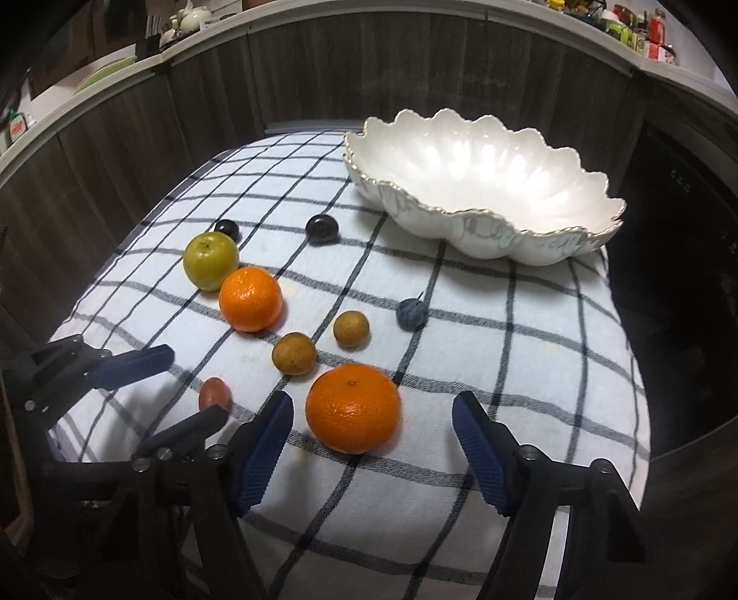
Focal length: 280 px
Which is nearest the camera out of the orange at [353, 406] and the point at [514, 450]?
the point at [514, 450]
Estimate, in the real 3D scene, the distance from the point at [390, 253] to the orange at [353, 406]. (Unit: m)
0.146 m
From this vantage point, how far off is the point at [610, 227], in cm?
16.1 cm
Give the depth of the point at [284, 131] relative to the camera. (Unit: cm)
67.2 cm
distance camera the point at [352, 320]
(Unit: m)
0.170 m
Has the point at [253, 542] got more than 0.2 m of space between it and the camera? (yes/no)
no
